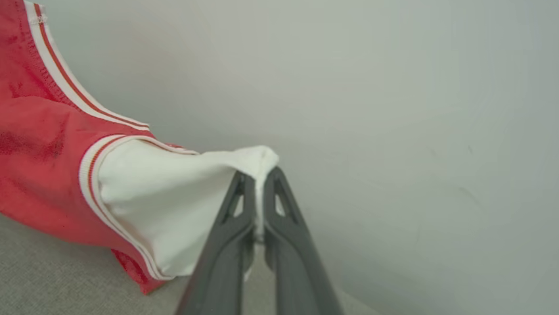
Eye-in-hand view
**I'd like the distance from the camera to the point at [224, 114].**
44.9 centimetres.

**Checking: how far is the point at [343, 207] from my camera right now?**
Looks like 45.8 centimetres.

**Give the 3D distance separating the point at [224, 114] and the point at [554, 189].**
That's roughly 38.6 centimetres.

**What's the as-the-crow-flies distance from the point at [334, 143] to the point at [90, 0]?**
They're about 39.3 centimetres apart.

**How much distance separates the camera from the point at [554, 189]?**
Depth: 33.8 centimetres.

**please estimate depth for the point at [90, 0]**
About 43.1 centimetres.

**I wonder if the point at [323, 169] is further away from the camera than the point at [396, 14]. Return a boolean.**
True

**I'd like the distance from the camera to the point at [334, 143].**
The depth is 40.9 centimetres.

